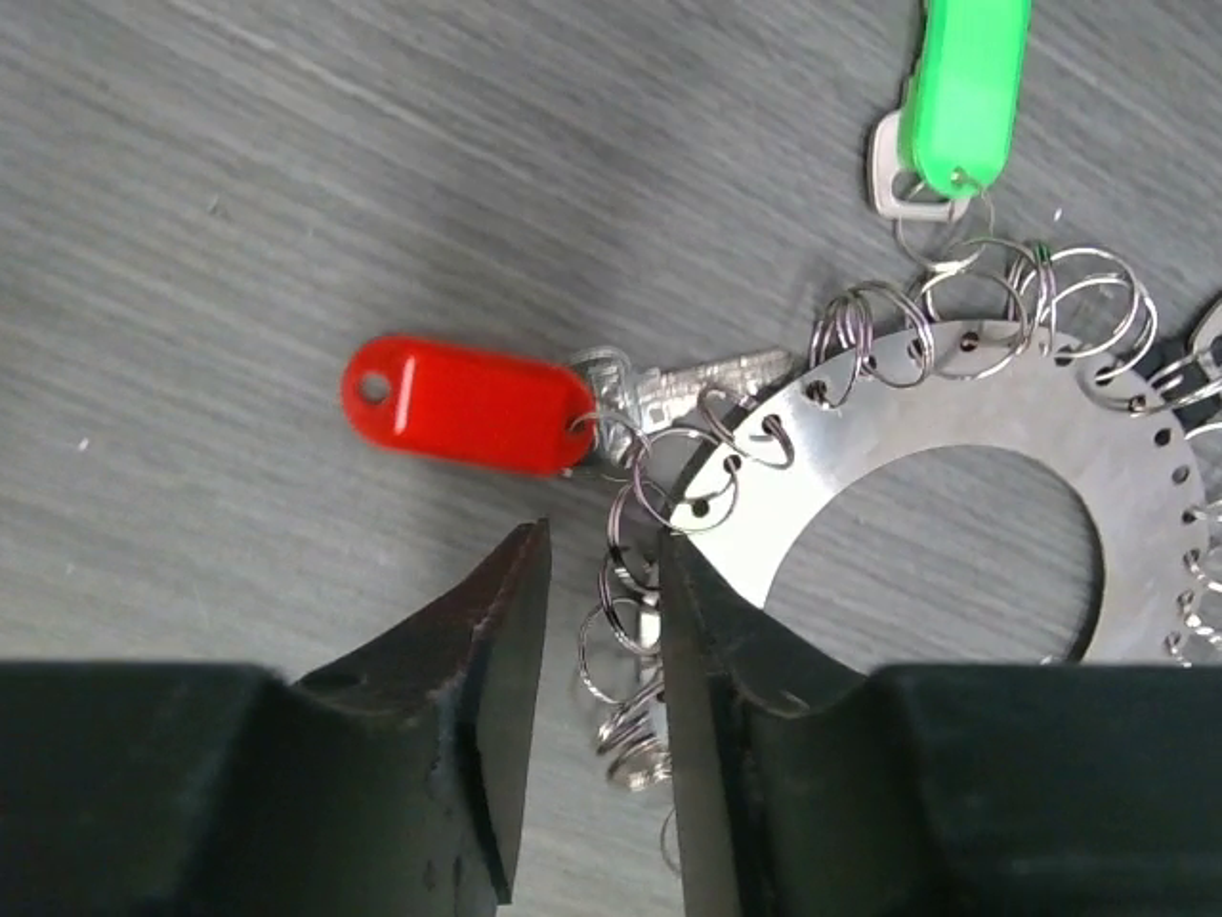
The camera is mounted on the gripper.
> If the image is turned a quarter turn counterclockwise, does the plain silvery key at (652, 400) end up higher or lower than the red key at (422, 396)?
higher
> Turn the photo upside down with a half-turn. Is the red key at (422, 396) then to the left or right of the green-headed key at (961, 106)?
right
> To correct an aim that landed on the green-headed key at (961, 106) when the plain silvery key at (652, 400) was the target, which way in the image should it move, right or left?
left
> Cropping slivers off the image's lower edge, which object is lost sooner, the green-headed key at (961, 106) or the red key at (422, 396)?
the red key
